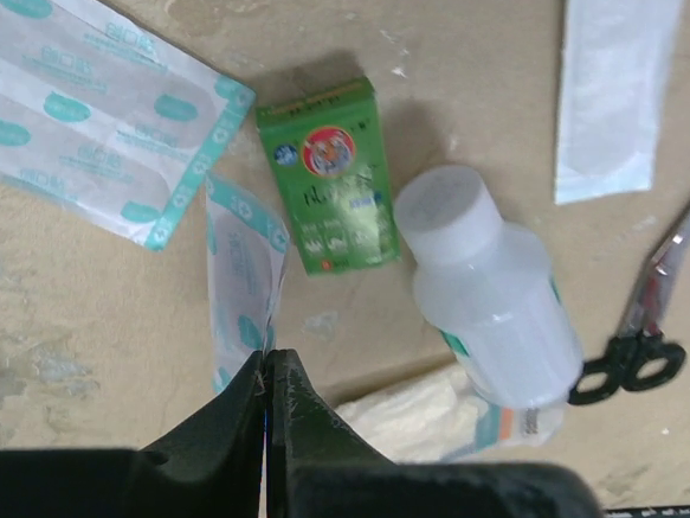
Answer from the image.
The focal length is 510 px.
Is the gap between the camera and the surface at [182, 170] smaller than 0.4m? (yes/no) yes
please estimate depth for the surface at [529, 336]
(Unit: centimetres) about 17.5cm
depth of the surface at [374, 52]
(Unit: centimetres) about 15.1cm
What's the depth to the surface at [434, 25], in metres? about 0.150m
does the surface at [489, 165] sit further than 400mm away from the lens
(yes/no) no
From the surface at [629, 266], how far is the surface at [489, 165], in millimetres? about 93mm
